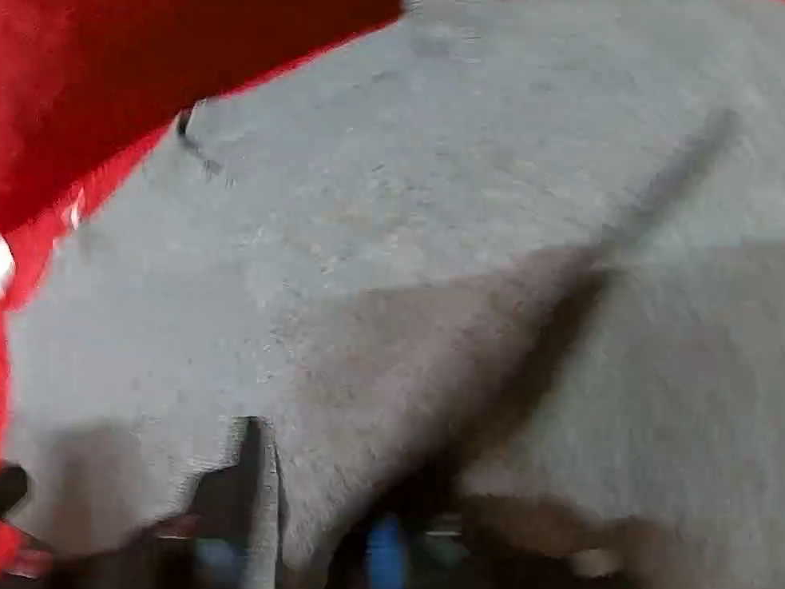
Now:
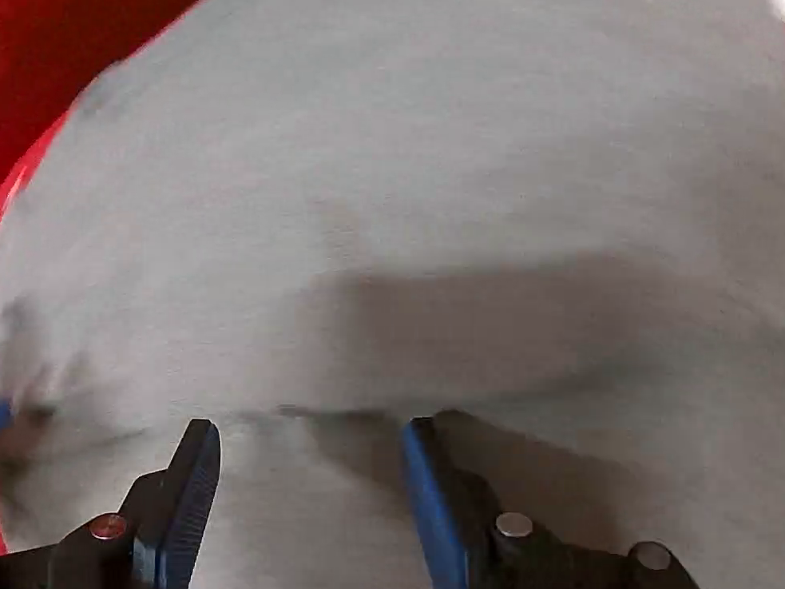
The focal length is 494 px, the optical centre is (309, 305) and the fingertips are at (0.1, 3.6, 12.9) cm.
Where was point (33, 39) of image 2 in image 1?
[127, 41]
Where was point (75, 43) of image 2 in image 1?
[183, 55]
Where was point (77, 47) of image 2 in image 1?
[184, 60]
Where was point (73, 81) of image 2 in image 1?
[171, 101]
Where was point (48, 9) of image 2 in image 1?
[151, 10]
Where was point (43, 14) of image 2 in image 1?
[143, 16]
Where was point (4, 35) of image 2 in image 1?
[86, 34]
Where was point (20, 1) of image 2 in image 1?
out of view
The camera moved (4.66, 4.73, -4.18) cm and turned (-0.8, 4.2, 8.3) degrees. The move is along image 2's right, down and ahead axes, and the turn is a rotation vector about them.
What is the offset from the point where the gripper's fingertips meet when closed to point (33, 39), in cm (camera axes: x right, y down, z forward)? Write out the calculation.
Match in image 1: (127, 41)
Lens distortion: too large to triangulate
Estimated depth ≈ 21.4 cm
Right of the camera ≈ -15.4 cm
Down from the camera ≈ -14.9 cm
From the fingertips = (right, down, depth) - fingertips = (-15.4, -14.9, 21.4) - (0.1, 3.6, 12.9) = (-15.5, -18.5, 8.5) cm
Between the fingers? no
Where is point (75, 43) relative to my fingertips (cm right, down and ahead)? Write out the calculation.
Match in image 1: (183, 55)
Lens distortion: too large to triangulate
Estimated depth ≈ 22.7 cm
Right of the camera ≈ -13.2 cm
Down from the camera ≈ -14.8 cm
From the fingertips = (right, down, depth) - fingertips = (-13.2, -14.8, 22.7) - (0.1, 3.6, 12.9) = (-13.3, -18.4, 9.8) cm
Between the fingers? no
